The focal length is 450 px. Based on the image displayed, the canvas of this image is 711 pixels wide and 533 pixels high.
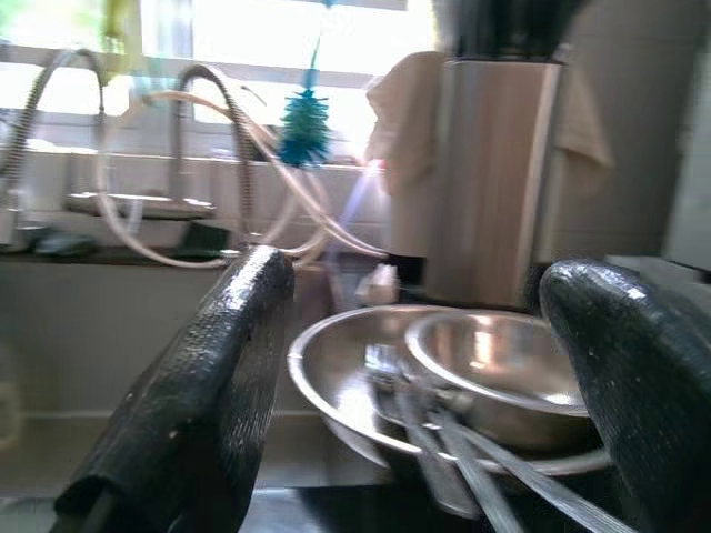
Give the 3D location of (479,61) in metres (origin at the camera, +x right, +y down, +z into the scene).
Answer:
(0.107, -0.170, 0.395)

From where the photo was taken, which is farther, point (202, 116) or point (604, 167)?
point (202, 116)

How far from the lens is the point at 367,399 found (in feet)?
0.799

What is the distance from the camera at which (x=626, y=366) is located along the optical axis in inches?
2.86

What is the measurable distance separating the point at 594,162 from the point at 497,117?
7.32 inches

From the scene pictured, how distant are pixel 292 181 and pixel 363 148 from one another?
0.141 meters

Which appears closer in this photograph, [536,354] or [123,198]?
[536,354]

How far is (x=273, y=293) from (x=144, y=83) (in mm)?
586

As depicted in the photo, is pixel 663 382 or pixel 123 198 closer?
pixel 663 382

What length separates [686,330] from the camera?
0.064 meters

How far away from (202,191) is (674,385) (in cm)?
58.7

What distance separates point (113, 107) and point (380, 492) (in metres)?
0.559

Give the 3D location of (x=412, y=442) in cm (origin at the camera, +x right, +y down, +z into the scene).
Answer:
(2.4, 7.9, 18.9)

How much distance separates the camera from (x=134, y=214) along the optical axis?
535 millimetres

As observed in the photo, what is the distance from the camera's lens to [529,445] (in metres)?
0.197

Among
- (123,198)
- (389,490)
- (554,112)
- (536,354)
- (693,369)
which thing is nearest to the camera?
(693,369)

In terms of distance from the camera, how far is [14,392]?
54.5cm

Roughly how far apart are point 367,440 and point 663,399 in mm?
136

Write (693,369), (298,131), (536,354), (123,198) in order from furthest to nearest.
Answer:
(123,198)
(298,131)
(536,354)
(693,369)

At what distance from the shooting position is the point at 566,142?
50.3cm

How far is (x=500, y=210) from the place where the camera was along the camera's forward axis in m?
0.405

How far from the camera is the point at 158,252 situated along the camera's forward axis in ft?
1.845

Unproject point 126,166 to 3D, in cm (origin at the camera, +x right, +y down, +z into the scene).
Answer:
(-30.2, -11.7, 58.9)
